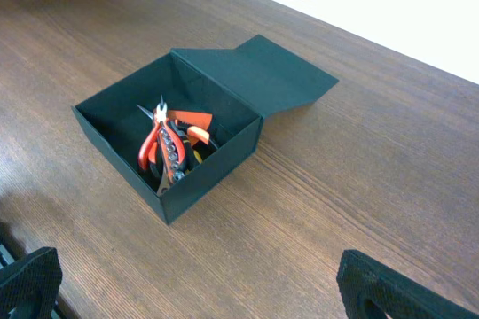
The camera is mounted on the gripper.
How far away is the box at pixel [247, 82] from the hand's fingertips? A rough figure will do.
~408 millimeters
